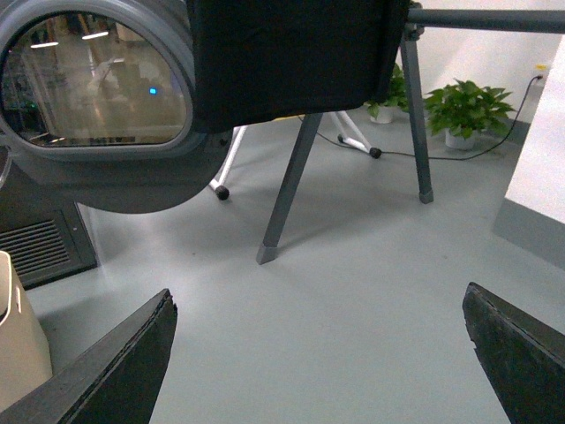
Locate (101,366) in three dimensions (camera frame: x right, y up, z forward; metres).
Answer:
(-0.036, -0.030, 0.070)

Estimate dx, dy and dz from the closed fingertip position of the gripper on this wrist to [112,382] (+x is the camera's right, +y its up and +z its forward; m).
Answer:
(-0.042, -0.011, -0.031)

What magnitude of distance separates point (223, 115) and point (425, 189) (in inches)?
31.33

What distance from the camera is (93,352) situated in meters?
0.07

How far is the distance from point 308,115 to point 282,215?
26.3 cm

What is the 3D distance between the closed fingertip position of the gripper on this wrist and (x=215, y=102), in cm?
55.4

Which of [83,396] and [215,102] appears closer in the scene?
[83,396]

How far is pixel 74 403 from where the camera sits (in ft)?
0.20

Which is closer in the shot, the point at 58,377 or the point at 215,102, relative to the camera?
the point at 58,377

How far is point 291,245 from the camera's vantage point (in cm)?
104.4

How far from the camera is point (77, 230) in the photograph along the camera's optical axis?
3.290 ft

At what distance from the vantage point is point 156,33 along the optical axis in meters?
0.56

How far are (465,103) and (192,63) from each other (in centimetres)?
129.7

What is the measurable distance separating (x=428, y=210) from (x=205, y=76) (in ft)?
3.11

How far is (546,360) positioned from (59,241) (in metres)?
1.13

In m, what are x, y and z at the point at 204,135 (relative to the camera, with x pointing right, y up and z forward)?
(-0.147, 0.151, 0.658)

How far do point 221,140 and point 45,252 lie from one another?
0.64 m

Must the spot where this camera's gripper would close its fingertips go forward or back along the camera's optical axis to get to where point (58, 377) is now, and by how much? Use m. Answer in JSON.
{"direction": "back", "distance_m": 0.035}

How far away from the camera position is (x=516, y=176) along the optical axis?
0.97 metres

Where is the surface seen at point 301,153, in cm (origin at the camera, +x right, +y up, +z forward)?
(4.3, 14.7, 82.2)

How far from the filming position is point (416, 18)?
747mm

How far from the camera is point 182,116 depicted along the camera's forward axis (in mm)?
692

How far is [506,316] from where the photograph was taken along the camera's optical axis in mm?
83
